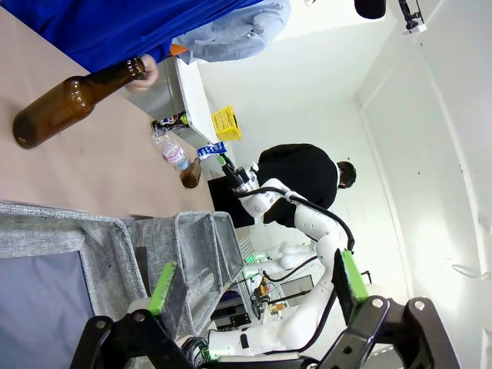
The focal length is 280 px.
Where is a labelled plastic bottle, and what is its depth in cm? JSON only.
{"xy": [167, 146], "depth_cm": 76.6}
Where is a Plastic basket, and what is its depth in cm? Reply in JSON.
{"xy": [226, 126], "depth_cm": 226.5}
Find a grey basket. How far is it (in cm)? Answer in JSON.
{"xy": [231, 242], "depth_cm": 106.6}
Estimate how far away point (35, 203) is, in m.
0.282
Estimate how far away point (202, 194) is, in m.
1.103
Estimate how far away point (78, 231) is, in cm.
33.9
